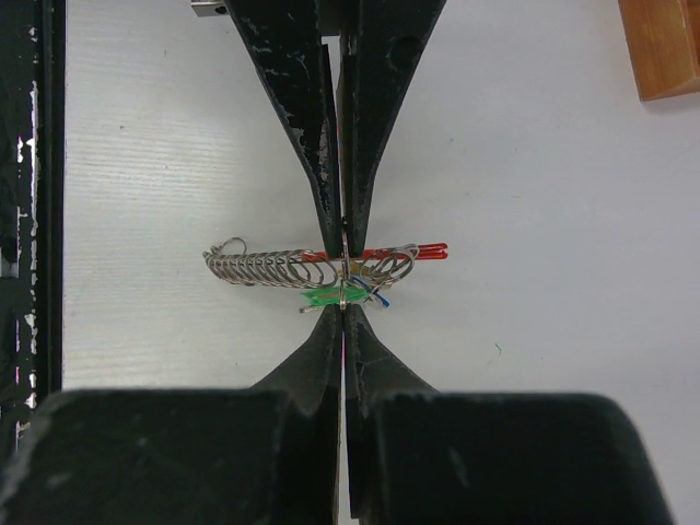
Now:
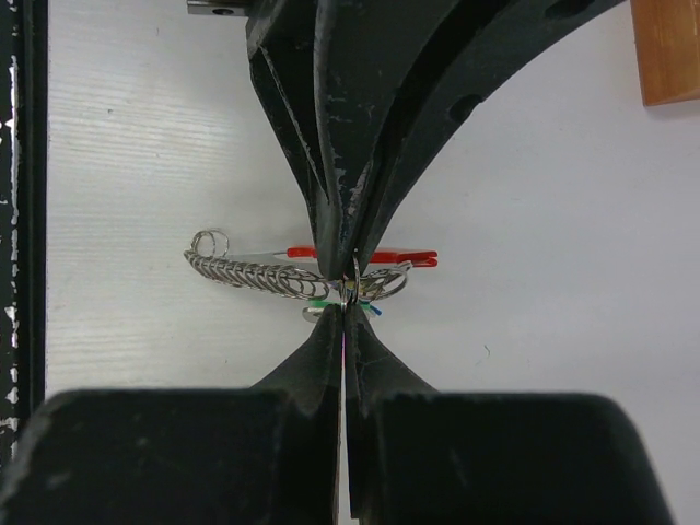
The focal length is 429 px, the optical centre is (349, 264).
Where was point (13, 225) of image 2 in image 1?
[33, 237]
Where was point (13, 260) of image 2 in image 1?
[32, 270]
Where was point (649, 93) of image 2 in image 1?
[644, 87]
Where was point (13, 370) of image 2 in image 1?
[32, 375]
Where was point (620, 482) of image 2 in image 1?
on the gripper
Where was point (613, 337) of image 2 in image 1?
[628, 333]
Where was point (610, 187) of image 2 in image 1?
[613, 182]
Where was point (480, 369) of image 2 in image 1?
[493, 368]
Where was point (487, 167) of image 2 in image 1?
[486, 167]
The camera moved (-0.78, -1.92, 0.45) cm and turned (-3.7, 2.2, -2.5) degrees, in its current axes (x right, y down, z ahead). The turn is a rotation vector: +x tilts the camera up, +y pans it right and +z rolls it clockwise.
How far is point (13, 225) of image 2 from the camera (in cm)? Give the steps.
In image 1: (33, 237)
Lens distortion: small
With the camera's turn undone = (33, 237) rotated by (3.7, -2.2, 2.5) degrees = (7, 193)
Shift in y = 193 - 225 = -32 px
Pixels from centre = 193 - 264 = -71 px
Depth = (focal length * move down - pixels from centre * move ahead) / shift = (429 * (-1.92) - (-71) * 0.45) / (-32) = (-823.68 - (-31.95)) / (-32) = -791.73 / (-32) = 24.7 cm
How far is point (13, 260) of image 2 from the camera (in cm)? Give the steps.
In image 1: (32, 270)
Lens distortion: small
With the camera's turn undone = (32, 270) rotated by (3.7, -2.2, 2.5) degrees = (6, 227)
Shift in y = 227 - 260 = -33 px
Pixels from centre = 227 - 264 = -37 px
Depth = (focal length * move down - pixels from centre * move ahead) / shift = (429 * (-1.92) - (-37) * 0.45) / (-33) = (-823.68 - (-16.65)) / (-33) = -807.03 / (-33) = 24.5 cm
